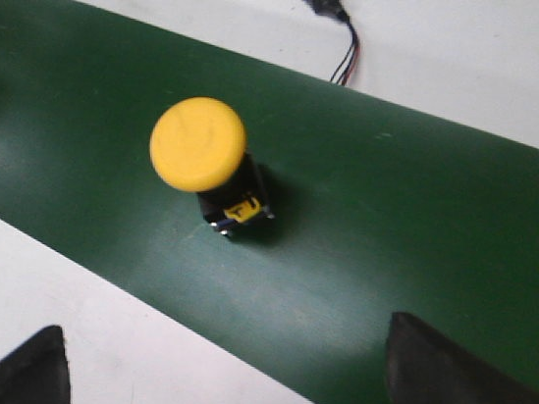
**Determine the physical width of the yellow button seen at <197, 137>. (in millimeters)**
I'd say 35mm.

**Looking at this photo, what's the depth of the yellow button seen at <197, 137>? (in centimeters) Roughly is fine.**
That's 17cm.

